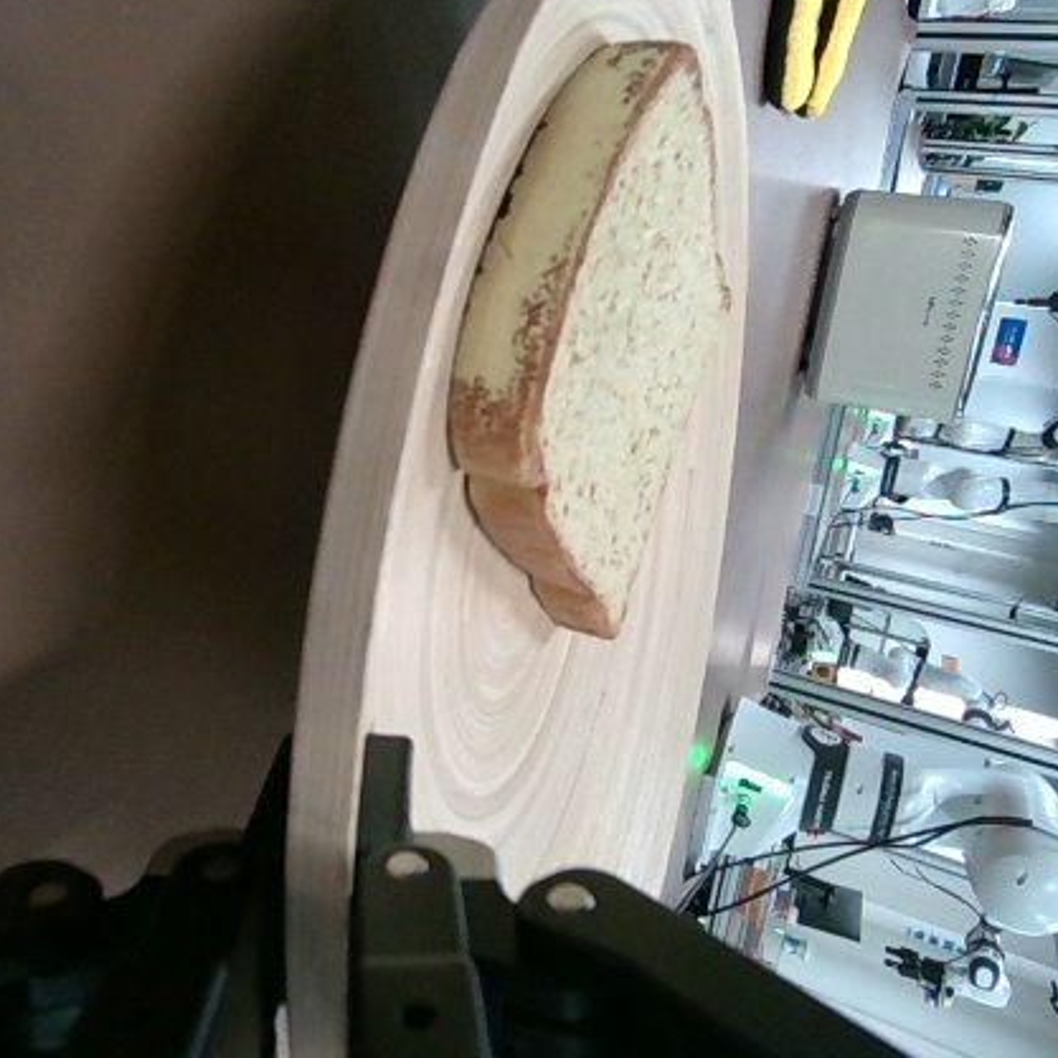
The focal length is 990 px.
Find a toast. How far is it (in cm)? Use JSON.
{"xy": [597, 348], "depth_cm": 19.1}
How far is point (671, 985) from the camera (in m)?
0.095
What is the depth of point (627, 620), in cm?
32.2
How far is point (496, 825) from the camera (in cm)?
24.6
